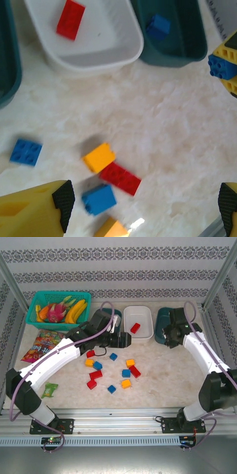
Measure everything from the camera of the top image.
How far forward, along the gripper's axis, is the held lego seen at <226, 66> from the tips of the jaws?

185 mm

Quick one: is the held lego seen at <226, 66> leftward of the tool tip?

no

